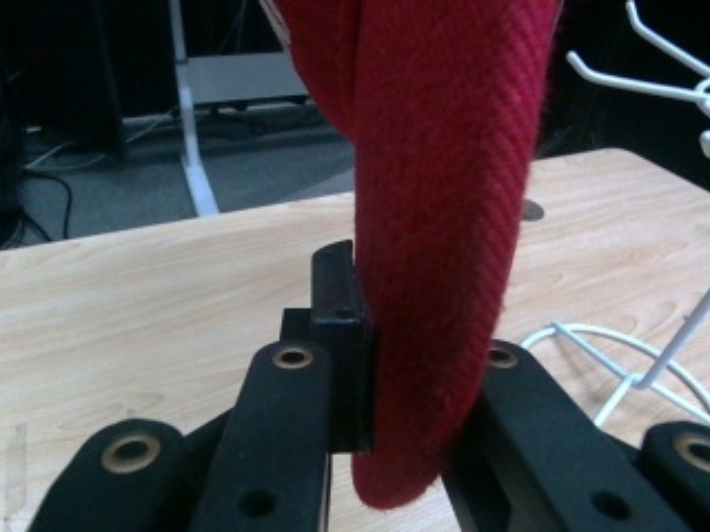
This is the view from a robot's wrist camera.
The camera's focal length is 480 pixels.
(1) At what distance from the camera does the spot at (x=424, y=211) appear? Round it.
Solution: About 7 centimetres from the camera.
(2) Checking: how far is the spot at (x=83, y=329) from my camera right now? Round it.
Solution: Around 33 centimetres.
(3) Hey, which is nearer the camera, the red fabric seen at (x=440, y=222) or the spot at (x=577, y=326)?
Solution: The red fabric seen at (x=440, y=222) sits closer.
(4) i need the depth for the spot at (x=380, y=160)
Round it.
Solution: Somewhere near 7 centimetres.
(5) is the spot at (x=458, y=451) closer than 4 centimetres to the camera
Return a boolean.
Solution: False
